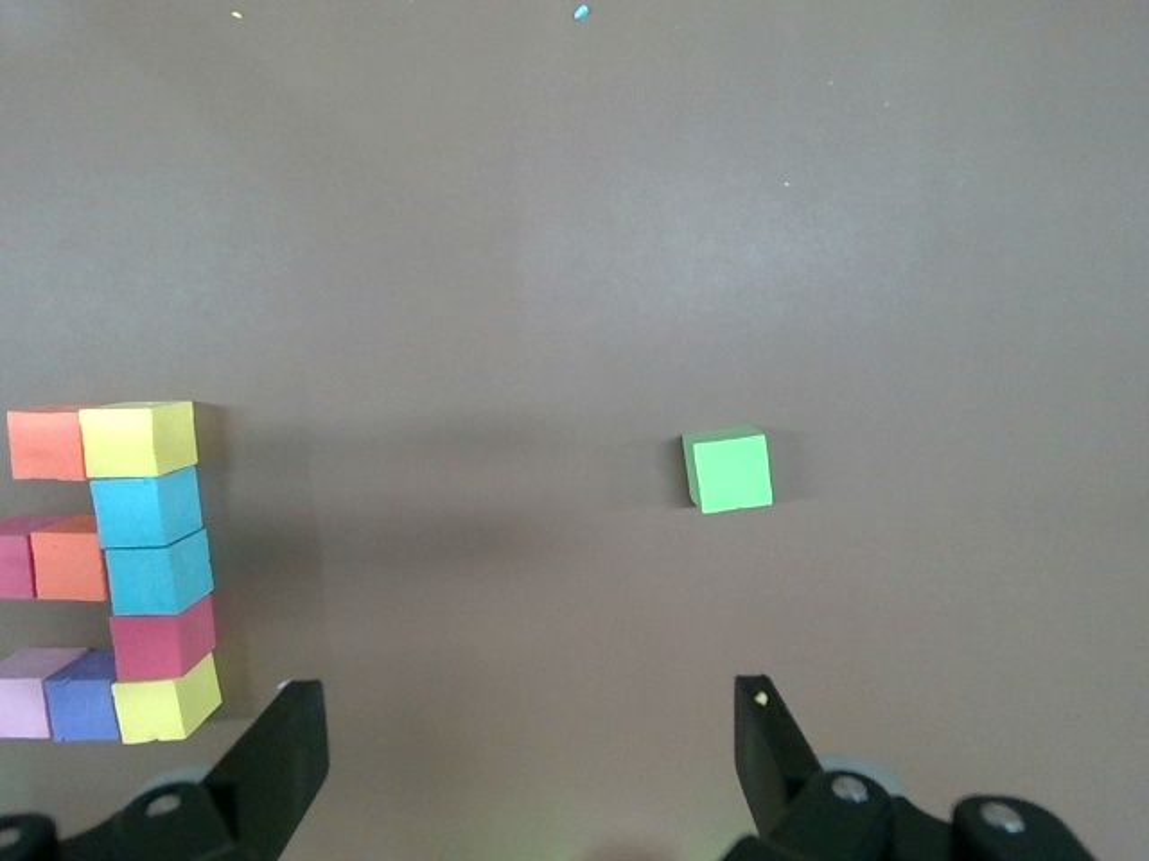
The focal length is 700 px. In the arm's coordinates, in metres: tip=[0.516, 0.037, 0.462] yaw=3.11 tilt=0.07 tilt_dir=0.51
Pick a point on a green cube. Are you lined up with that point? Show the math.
Green cube: at (726, 472)
Spot straight below the gripper: (591, 422)
Gap right in the picture: about 0.111 m
Gap up in the picture: about -0.034 m
Picture right, in the arm's axes = (cos(yaw), sin(yaw)) = (cos(3.11), sin(3.11)) = (-1.000, 0.032)
Picture up, in the arm's axes = (-sin(yaw), cos(yaw)) = (-0.032, -1.000)
Move = gap right * picture right + gap up * picture up = 0.111 * (-1.000, 0.032) + (-0.034) * (-0.032, -1.000) = (-0.110, 0.038) m
Target = tip + move = (0.516, 0.037) + (-0.110, 0.038) = (0.406, 0.075) m
Distance to move = sqrt((-0.110)^2 + 0.038^2) = 0.116 m
Lined up (within 0.02 m)? 0.116 >= 0.02, so no
